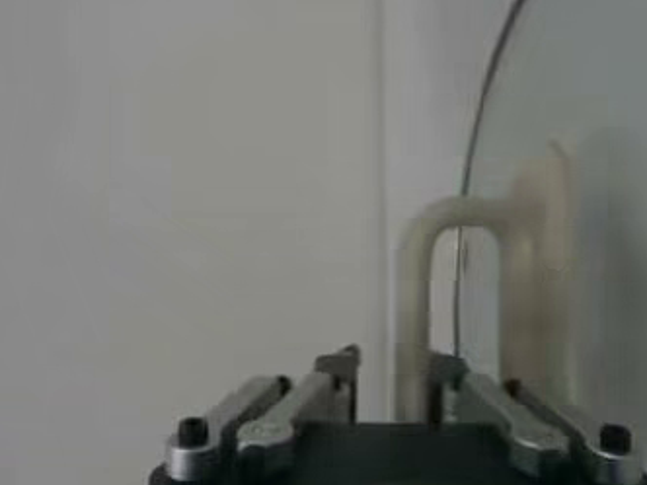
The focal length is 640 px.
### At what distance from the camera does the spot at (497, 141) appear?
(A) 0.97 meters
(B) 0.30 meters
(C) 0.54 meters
B

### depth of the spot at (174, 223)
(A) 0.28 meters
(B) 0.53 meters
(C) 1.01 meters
B

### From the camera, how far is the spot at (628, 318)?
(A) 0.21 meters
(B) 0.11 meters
A

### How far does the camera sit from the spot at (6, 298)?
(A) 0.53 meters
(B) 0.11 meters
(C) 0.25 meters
A

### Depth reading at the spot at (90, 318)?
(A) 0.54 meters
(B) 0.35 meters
A

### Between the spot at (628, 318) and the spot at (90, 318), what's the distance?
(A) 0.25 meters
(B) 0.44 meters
B

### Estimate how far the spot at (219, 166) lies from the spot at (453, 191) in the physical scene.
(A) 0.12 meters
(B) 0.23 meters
B

